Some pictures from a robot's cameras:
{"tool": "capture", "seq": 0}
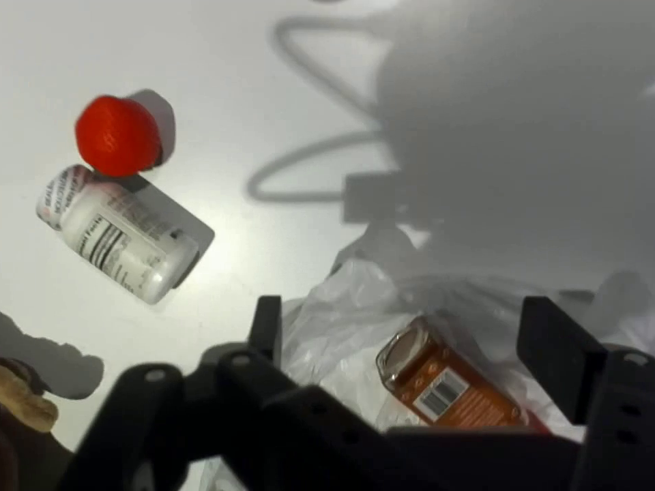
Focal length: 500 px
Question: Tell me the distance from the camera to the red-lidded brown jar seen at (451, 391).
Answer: 28.5 centimeters

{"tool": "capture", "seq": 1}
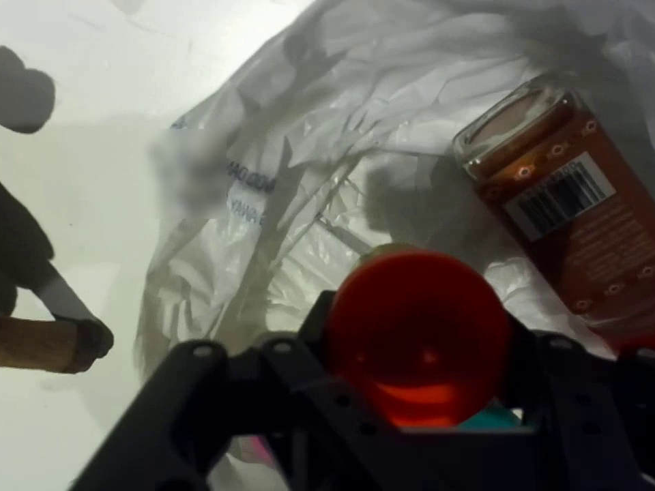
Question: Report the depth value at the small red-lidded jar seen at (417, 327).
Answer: 14.0 centimeters

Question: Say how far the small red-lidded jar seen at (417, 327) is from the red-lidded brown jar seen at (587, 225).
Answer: 7.3 centimeters

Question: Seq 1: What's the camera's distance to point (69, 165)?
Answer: 24.6 centimeters

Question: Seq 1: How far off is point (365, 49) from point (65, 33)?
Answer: 15.0 centimeters

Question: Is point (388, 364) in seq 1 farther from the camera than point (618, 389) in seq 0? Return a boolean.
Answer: True

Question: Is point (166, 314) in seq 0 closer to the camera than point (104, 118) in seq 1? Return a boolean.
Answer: False

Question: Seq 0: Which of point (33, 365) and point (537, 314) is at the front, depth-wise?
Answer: Point (537, 314)

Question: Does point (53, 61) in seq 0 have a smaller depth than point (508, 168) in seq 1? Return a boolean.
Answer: False

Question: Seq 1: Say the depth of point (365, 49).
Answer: 14.6 centimeters

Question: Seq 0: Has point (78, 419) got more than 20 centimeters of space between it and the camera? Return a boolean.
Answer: True

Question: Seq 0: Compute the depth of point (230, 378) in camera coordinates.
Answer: 11.0 centimeters

